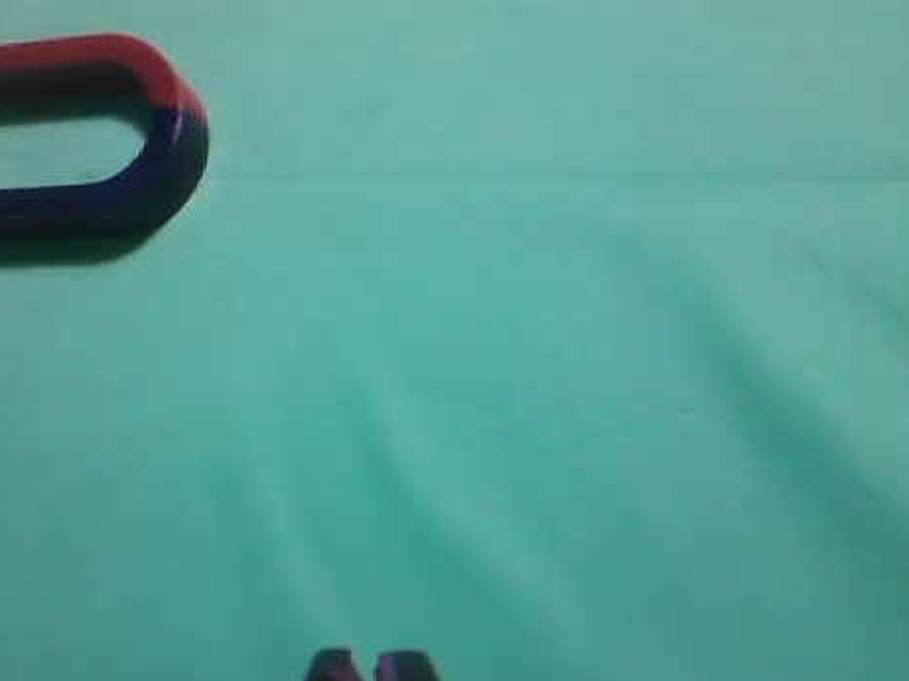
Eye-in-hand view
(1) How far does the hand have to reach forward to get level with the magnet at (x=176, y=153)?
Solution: 21.7 cm.
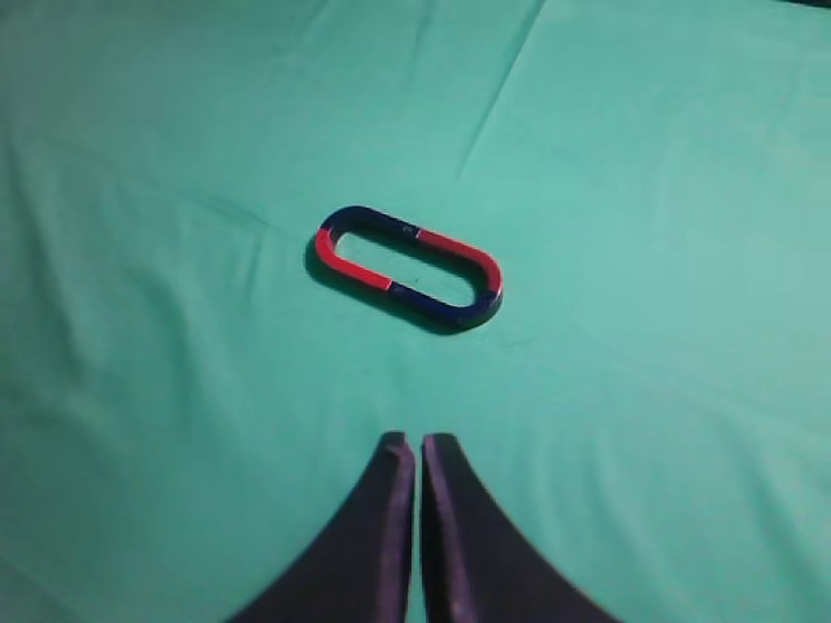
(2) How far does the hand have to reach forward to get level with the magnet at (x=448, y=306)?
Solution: 32.9 cm.
